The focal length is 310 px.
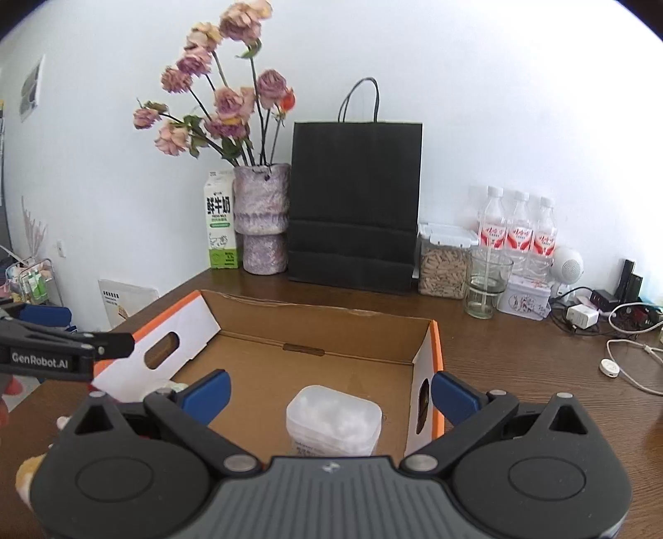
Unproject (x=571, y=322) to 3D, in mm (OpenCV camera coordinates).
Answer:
(465, 45, 466)

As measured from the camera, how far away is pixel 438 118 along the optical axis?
0.525m

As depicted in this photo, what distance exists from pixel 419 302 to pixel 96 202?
3.882ft

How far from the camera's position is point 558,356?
15.22 inches

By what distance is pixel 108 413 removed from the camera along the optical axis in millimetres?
64

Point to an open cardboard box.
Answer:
(315, 309)

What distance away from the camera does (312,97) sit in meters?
0.574

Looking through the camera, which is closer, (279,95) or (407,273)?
(279,95)

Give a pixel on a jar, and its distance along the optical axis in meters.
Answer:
[444,261], 0.545 meters

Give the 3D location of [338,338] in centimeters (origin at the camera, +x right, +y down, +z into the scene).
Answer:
(0.8, 5.1, 39.5)

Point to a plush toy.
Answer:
(29, 473)

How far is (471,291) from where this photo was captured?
1.674 ft

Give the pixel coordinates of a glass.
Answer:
(485, 286)

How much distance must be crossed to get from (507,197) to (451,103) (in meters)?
0.227

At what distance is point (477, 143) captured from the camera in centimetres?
52.3

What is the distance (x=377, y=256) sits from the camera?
572 millimetres

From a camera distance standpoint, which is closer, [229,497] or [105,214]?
[229,497]

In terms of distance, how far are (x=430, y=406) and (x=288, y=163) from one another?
602 mm

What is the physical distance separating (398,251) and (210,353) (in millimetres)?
368

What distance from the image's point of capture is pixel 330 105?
0.572 m

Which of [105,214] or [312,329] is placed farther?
[105,214]
